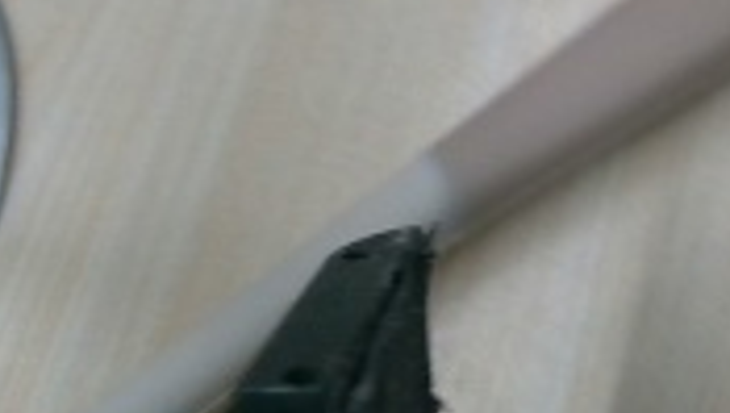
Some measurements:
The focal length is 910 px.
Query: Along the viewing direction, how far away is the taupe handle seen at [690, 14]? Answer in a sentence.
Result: Its depth is about 6.4 inches.
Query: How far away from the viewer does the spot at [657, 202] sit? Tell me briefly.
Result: Roughly 6.3 inches.
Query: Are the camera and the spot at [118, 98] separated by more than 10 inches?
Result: No
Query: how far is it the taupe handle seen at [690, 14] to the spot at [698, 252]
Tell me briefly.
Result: approx 1.8 inches
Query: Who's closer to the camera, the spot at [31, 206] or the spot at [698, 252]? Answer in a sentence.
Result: Pretty sure it's the spot at [698, 252].
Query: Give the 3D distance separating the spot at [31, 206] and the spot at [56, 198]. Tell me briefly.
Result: Estimated: 0.2 inches.
